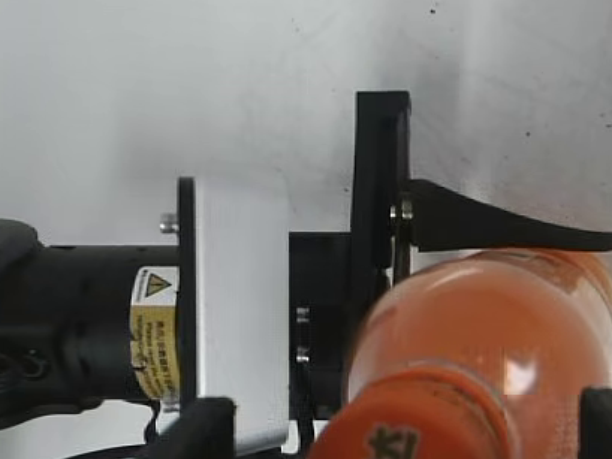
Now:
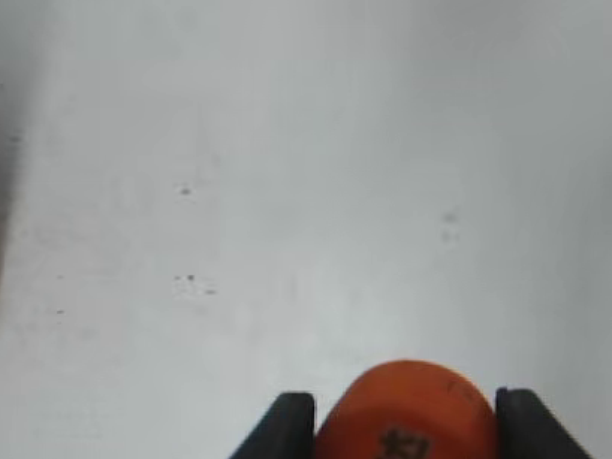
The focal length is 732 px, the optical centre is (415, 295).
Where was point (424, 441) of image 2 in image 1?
moved
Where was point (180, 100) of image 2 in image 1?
out of view
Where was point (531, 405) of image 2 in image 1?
on the gripper
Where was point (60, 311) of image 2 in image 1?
out of view
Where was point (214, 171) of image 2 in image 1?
out of view
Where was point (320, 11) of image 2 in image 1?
out of view
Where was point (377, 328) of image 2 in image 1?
out of view
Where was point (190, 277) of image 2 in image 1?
out of view
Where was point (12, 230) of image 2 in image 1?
out of view
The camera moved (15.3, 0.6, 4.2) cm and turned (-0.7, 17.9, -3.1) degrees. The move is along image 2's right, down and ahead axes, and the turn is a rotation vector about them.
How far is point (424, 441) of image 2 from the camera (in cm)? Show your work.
In image 1: it moved, so can't triangulate
Depth by eye ≈ 10.9 cm
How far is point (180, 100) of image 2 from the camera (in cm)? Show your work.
In image 1: out of view, so can't triangulate
Depth by eye ≈ 29.2 cm
